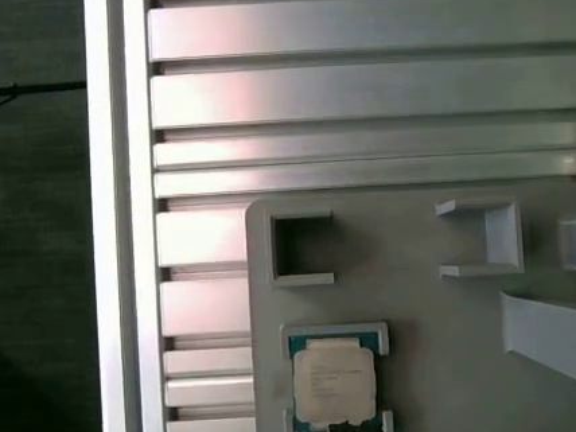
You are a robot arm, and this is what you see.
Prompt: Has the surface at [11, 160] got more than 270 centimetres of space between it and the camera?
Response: No

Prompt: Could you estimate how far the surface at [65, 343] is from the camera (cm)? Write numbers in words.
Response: One hundred seventeen centimetres

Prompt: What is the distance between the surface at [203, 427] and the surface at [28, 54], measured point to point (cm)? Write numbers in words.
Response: One hundred seventeen centimetres

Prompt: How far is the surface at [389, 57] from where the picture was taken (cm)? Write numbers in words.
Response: Thirty-one centimetres

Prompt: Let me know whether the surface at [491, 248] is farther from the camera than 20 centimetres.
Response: Yes

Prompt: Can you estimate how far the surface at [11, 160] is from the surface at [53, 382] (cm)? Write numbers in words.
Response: Forty-nine centimetres

